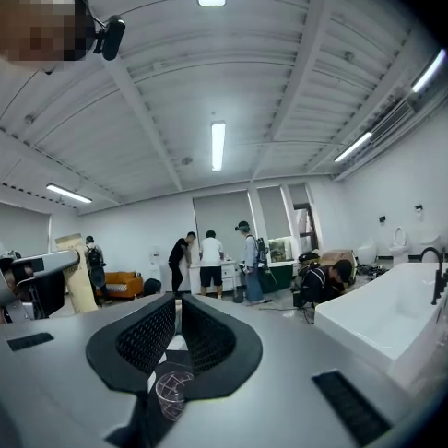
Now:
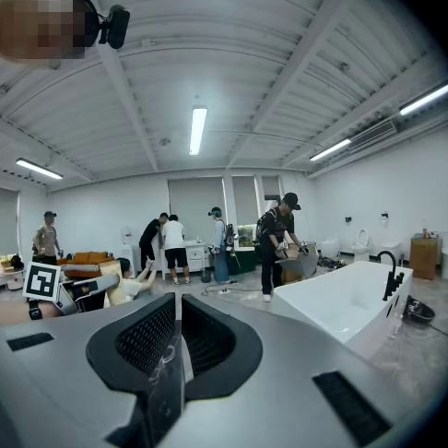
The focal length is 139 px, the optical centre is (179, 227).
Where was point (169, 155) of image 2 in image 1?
[192, 173]
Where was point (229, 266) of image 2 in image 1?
[263, 284]
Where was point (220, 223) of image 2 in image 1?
[251, 239]
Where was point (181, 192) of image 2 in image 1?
[206, 209]
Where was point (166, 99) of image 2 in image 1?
[184, 119]
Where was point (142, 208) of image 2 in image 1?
[169, 228]
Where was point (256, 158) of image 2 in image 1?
[280, 166]
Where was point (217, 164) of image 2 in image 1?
[240, 178]
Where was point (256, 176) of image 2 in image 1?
[282, 186]
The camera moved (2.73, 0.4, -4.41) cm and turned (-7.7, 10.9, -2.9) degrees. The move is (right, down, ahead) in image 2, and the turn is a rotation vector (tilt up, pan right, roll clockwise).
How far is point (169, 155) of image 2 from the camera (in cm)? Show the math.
In image 1: (192, 173)
Lens distortion: too large to triangulate
Depth ≈ 299.7 cm
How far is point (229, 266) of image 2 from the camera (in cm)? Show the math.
In image 1: (263, 284)
Lens distortion: too large to triangulate
Depth ≈ 277.6 cm
